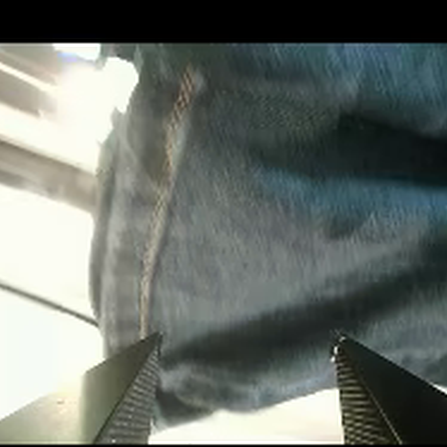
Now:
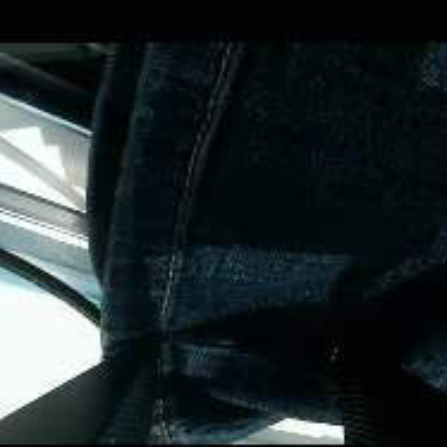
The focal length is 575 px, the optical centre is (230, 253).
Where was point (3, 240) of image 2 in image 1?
[62, 297]
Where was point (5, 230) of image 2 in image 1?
[64, 291]
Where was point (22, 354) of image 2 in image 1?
[70, 364]
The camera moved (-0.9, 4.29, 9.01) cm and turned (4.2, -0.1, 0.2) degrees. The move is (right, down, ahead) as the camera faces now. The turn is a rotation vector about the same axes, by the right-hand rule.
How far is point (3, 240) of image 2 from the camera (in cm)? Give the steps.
Same point in image 1: (62, 297)
Lens distortion: small
With the camera's turn undone = (62, 297) rotated by (-4.2, 0.1, -0.2) degrees = (62, 340)
Shift in y = 340 − 240 = 100 px
Pixels from centre = 340 − 253 = 87 px
Depth = (focal length × move down − pixels from centre × move ahead) ÷ shift = (575 × 4.29 − 87 × 9.01) ÷ 100 = (2466.75 − 783.87) ÷ 100 = 1682.88 ÷ 100 = 16.8 cm
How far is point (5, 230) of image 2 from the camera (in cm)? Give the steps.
Same point in image 1: (64, 291)
Lens distortion: small
With the camera's turn undone = (64, 291) rotated by (-4.2, 0.1, -0.2) degrees = (64, 334)
Shift in y = 334 − 230 = 104 px
Pixels from centre = 334 − 253 = 81 px
Depth = (focal length × move down − pixels from centre × move ahead) ÷ shift = (575 × 4.29 − 81 × 9.01) ÷ 104 = (2466.75 − 729.81) ÷ 104 = 1736.94 ÷ 104 = 16.7 cm
